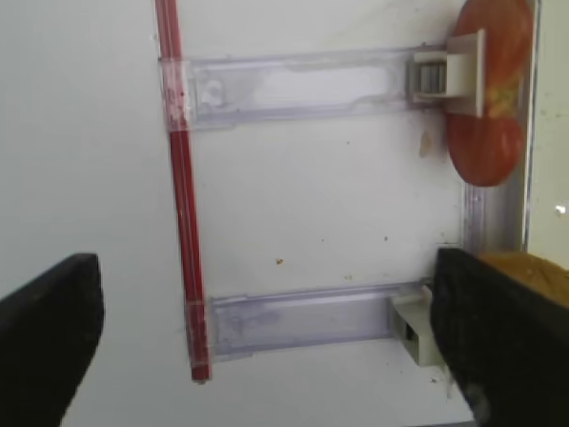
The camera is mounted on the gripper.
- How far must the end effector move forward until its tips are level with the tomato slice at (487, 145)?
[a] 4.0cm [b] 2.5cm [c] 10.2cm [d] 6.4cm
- c
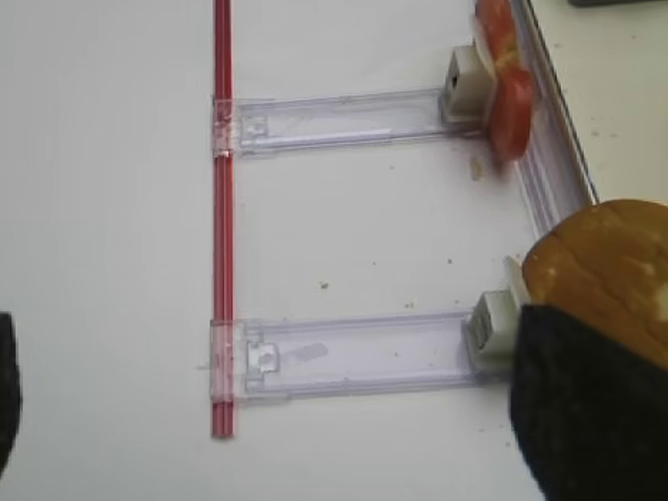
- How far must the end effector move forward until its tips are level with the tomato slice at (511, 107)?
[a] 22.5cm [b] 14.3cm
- a
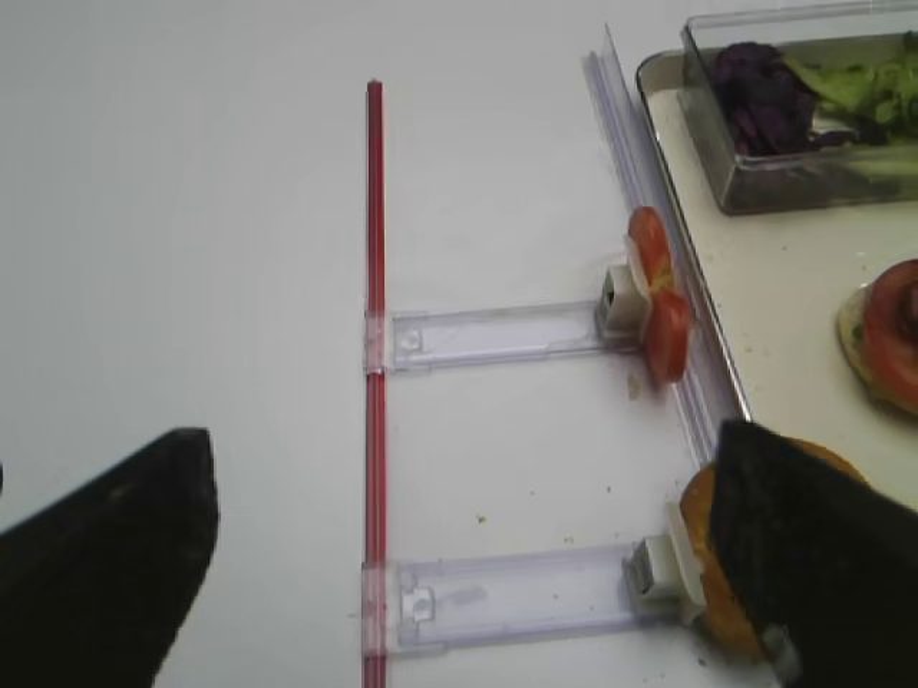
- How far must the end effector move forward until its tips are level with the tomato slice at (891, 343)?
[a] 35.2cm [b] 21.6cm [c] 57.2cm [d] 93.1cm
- b
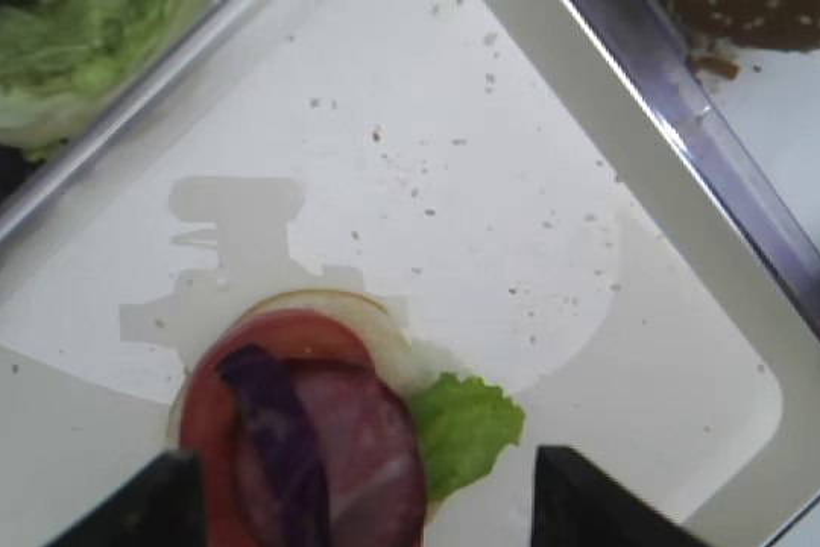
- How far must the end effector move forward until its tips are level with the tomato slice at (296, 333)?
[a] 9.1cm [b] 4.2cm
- a
